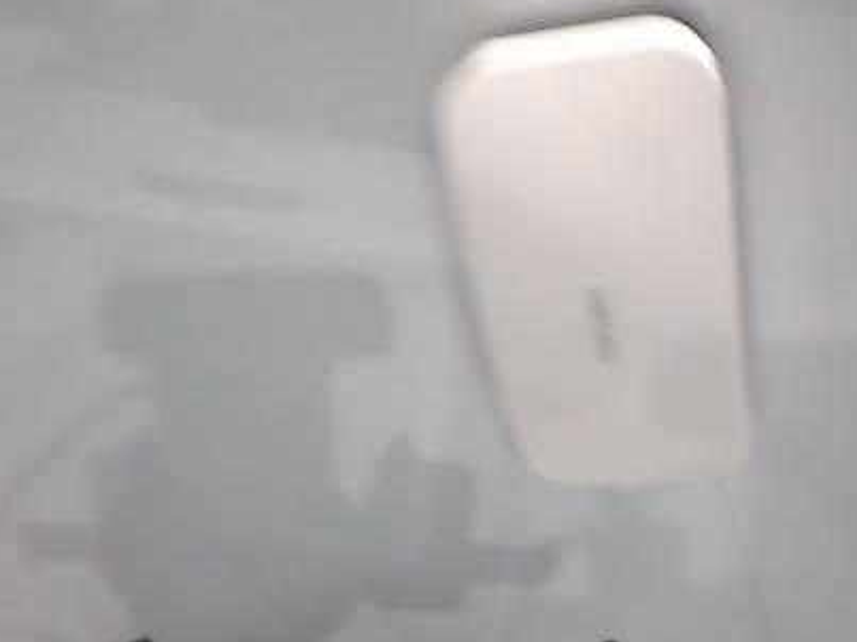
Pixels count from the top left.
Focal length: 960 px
Operator: In the real world, how wide is the whiteboard eraser at [596, 254], in inches? Leave out the unit.
Robot: 2.6
Operator: distance from camera to the whiteboard eraser at [596, 254], in inches? Leave out the unit.
Robot: 9.1
